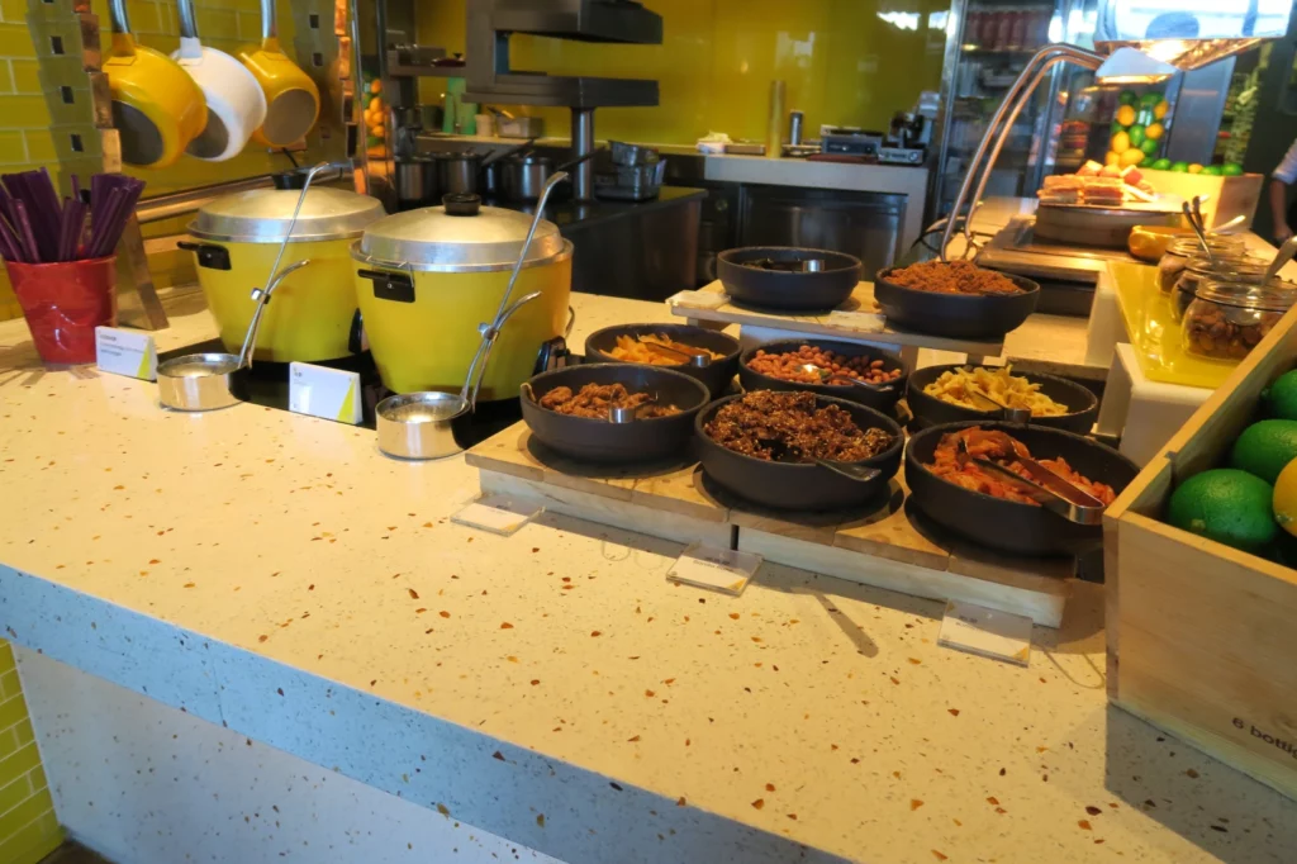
Prompt: 0.17m of clearance, enough for the metal ladle located at (x=452, y=411)? Answer in JSON.
Response: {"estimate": true}

Prompt: 0.4m of clearance, enough for the yellow rice cooker located at (x=461, y=295)? Answer in JSON.
Response: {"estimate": true}

Prompt: How long is it, the bowl of baked bean located at (x=826, y=370) in m? Round it. Answer in JSON.
Response: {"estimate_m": 0.2}

Prompt: Let me know the length of the metal ladle located at (x=452, y=411). (Unit: m) Round it. Answer in JSON.
Response: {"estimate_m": 0.4}

Prompt: Find the distance between the bowl of baked bean located at (x=826, y=370) and the camera. (Unit: m) Round it. Answer in JSON.
Response: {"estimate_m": 1.3}

Prompt: How long does the rice cooker lid located at (x=460, y=238) measure from end to end in m? Round it. Answer in JSON.
Response: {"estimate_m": 0.2}

Prompt: What's the span of the black serving bowl located at (x=1007, y=513) along its longest direction in m? Round it. Answer in JSON.
Response: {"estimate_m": 0.2}

